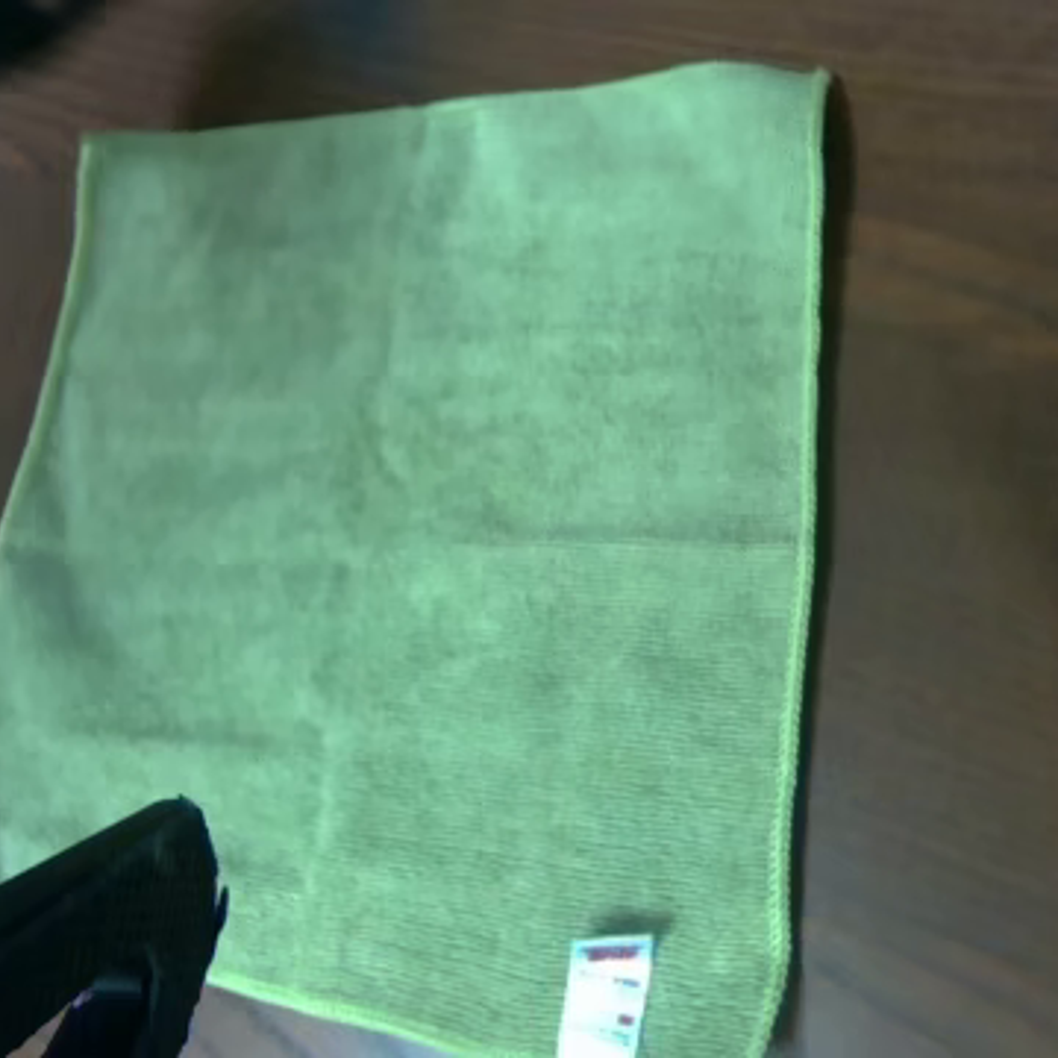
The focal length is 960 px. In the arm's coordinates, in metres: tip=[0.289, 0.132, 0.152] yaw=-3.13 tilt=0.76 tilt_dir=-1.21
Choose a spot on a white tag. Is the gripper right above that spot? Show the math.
White tag: pixel (606, 974)
Where the gripper would land: (863, 828)
Error right in the picture ≈ -0.069 m
Error up in the picture ≈ -0.038 m
Picture right, in the arm's axes = (cos(yaw), sin(yaw)) = (cos(-3.13), sin(-3.13)) = (-1.000, -0.012)
Picture up, in the arm's axes = (-sin(yaw), cos(yaw)) = (0.012, -1.000)
Move = error right × picture right + error up × picture up = -0.069 × (-1.000, -0.012) + (-0.038) × (0.012, -1.000) = (0.069, 0.039) m
New position = tip + move = (0.289, 0.132) + (0.069, 0.039) = (0.358, 0.171) m
Distance to move = √(0.069² + 0.039²) = 0.079 m
Lined up (within 0.02 m)? 0.079 ≥ 0.02, so no
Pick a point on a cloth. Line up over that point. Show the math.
Cloth: pixel (392, 606)
Where the gripper would land: (863, 828)
Error right in the picture ≈ -0.143 m
Error up in the picture ≈ 0.065 m
Picture right, in the arm's axes = (cos(yaw), sin(yaw)) = (cos(-3.13), sin(-3.13)) = (-1.000, -0.012)
Picture up, in the arm's axes = (-sin(yaw), cos(yaw)) = (0.012, -1.000)
Move = error right × picture right + error up × picture up = -0.143 × (-1.000, -0.012) + 0.065 × (0.012, -1.000) = (0.144, -0.063) m
New position = tip + move = (0.289, 0.132) + (0.144, -0.063) = (0.433, 0.069) m
Distance to move = √(0.144² + (-0.063)²) = 0.157 m
Lined up before the move (within 0.02 m)? 0.157 ≥ 0.02, so no
